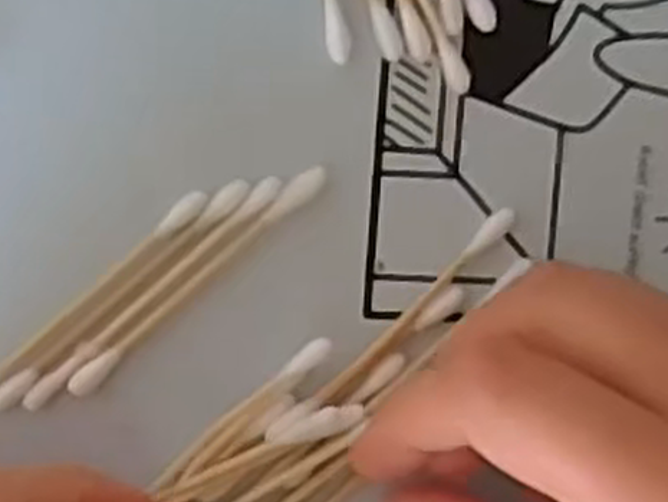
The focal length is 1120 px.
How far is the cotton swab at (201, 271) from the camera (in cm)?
23.8
